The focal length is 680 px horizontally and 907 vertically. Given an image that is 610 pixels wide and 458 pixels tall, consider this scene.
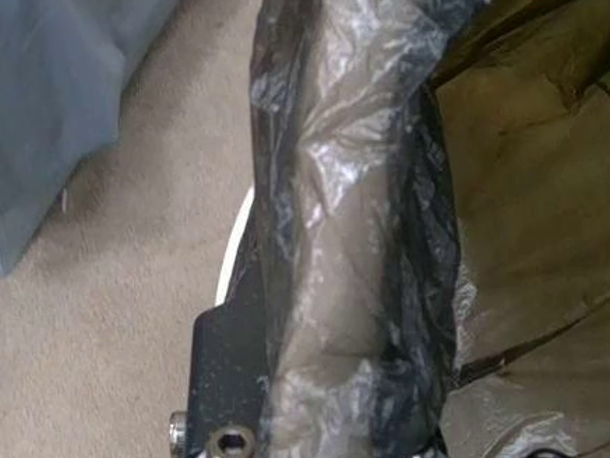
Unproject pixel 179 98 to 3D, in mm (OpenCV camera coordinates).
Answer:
(-152, -116, 808)

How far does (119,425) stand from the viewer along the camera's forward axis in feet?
1.867

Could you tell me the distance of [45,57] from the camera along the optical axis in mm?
505

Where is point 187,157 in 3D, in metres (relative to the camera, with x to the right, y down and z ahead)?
(-0.133, -0.059, 0.754)

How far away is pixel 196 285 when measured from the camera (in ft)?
2.153

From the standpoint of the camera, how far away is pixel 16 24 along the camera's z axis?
18.86 inches

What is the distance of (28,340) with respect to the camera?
608 mm

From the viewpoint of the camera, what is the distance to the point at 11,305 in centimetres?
62.7

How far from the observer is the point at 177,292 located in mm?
651

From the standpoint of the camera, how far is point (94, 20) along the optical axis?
1.867ft

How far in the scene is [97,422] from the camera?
0.569 m

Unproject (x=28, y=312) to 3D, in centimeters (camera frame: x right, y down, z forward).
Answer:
(-26.4, 6.0, 62.5)
